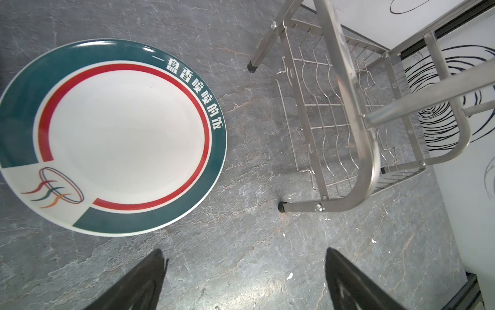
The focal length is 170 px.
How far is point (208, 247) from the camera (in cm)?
21.5
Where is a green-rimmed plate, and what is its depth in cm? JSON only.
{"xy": [120, 134], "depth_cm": 19.5}
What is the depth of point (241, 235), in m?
0.236
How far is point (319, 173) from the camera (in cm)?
21.0
